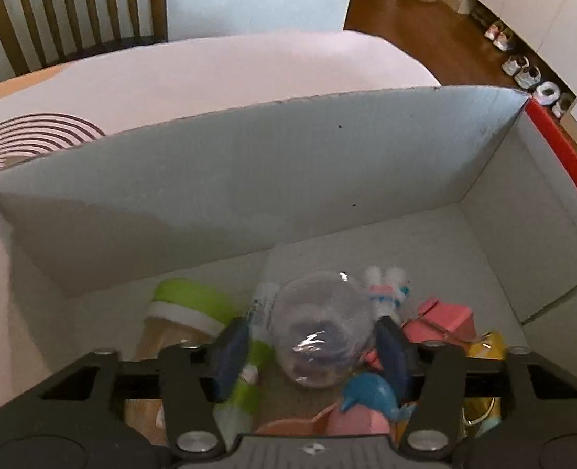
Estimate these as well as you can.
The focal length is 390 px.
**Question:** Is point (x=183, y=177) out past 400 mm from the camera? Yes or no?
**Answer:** No.

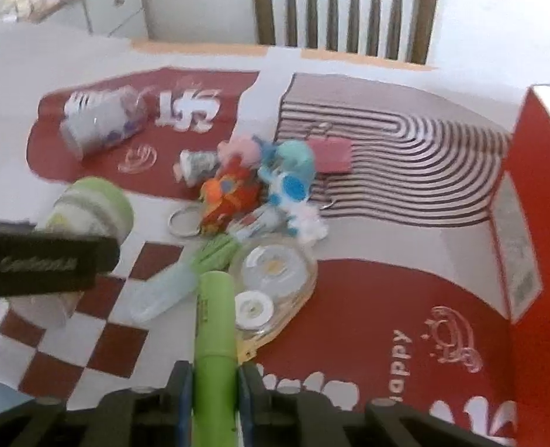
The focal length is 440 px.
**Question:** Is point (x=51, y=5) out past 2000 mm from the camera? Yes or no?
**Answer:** No.

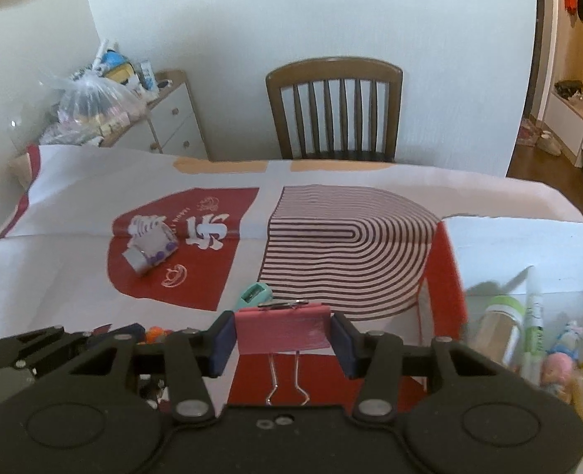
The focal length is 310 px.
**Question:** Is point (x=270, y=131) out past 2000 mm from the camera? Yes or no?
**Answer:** No.

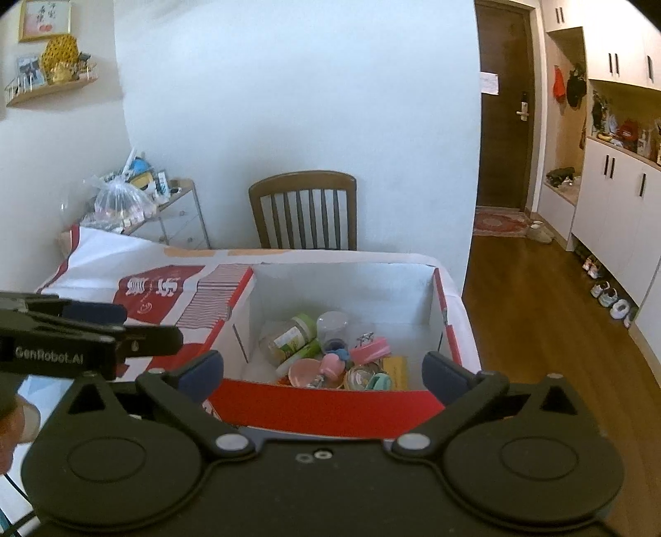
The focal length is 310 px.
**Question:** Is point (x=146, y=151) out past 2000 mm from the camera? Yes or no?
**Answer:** No.

